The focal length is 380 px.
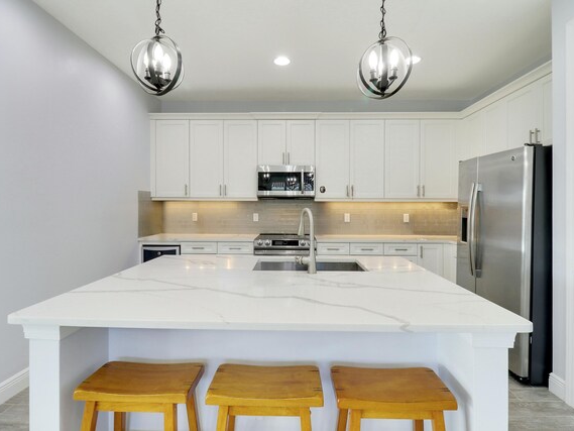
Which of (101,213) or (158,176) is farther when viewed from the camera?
(158,176)

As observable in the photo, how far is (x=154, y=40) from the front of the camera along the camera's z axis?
1758 millimetres

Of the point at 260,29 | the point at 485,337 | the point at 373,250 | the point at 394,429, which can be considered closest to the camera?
the point at 485,337

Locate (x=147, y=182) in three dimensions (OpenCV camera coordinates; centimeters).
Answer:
(-173, -41, 464)

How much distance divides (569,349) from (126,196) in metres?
4.01

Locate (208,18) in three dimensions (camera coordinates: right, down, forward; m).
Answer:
(-0.60, -1.50, 2.85)

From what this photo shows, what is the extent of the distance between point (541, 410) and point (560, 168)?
151 cm

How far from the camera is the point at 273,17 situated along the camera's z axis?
2.84 metres

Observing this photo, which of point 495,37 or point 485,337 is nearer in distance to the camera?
point 485,337

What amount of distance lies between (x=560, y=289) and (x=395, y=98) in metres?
3.13

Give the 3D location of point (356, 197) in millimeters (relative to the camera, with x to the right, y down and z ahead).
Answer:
(864, -225, 4691)

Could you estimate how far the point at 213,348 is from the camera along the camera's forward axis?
5.37 feet

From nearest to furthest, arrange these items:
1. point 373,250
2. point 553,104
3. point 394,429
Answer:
point 394,429
point 553,104
point 373,250

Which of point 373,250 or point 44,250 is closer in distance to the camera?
point 44,250

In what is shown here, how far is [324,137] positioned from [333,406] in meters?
3.52

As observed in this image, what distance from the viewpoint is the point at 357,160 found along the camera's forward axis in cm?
468

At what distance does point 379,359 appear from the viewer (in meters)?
1.62

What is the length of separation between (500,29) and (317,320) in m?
3.02

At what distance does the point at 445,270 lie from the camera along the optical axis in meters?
4.36

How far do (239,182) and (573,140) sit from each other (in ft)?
10.9

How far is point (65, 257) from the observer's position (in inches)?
117

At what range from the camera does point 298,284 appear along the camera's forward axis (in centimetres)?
182

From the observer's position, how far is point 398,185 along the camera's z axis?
4682mm
